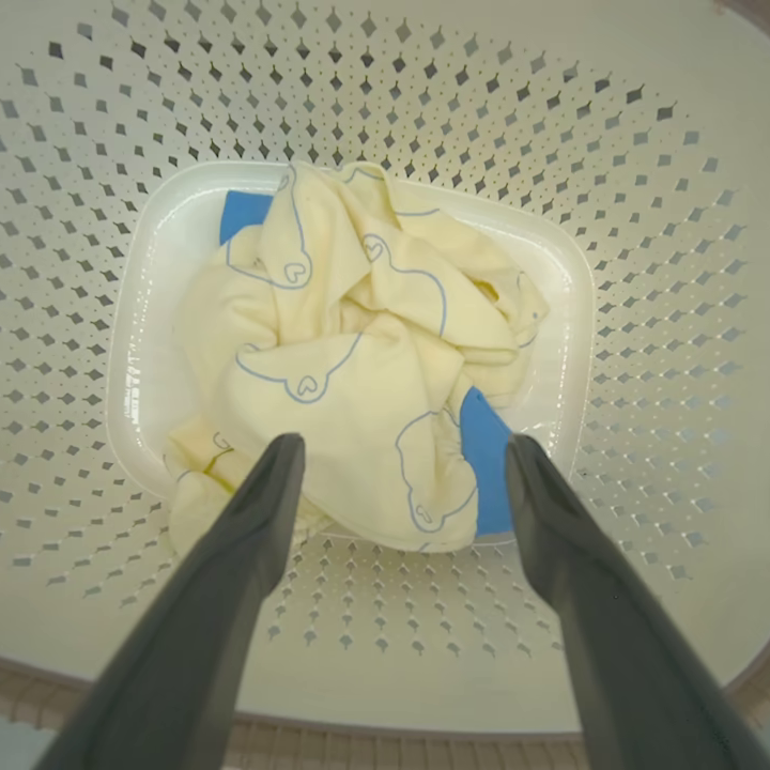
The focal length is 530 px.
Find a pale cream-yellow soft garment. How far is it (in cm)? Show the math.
Location: (359, 311)
Edge pixels: (357, 164), (357, 534)
Span in the image = 534 - 164 = 370 px
True span ~ 16.9 cm
Depth = focal length * true span / span in the image = 530 * 16.9 / 370 = 24.2 cm
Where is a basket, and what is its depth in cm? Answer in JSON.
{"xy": [659, 126], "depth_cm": 18.5}
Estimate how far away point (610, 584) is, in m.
0.07
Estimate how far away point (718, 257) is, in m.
0.19
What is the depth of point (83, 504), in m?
0.20
